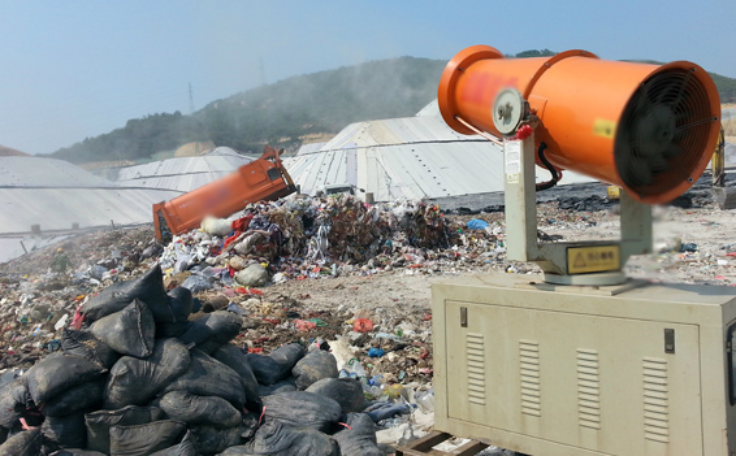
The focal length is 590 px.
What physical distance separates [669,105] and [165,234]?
37.5ft

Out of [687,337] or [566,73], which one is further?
[566,73]

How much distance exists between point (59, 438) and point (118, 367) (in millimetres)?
422

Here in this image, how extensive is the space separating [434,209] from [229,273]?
4397 millimetres

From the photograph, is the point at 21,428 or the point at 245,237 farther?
the point at 245,237

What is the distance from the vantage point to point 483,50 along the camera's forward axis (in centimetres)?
310

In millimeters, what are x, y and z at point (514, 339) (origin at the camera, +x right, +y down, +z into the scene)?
(620, 474, 2524)

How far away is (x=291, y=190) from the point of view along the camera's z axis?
12579 mm

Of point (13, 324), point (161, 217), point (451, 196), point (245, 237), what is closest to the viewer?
point (13, 324)

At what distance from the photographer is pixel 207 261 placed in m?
10.0

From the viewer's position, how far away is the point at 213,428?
9.92 feet

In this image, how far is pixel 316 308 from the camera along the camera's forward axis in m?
7.36

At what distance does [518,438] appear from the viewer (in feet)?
8.41

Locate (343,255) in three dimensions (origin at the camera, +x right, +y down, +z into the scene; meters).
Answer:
(-0.43, 0.49, 10.68)

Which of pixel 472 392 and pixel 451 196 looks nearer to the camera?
pixel 472 392

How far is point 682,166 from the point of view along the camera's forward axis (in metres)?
2.41

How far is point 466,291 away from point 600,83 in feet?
3.38

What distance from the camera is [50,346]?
5011mm

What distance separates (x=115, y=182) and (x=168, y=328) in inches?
1186

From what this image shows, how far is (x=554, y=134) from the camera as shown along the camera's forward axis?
249cm

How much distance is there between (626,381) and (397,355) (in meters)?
3.00

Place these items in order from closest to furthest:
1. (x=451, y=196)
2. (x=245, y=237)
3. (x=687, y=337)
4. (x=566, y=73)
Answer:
(x=687, y=337), (x=566, y=73), (x=245, y=237), (x=451, y=196)

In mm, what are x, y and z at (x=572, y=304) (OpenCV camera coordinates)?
(808, 303, 2351)
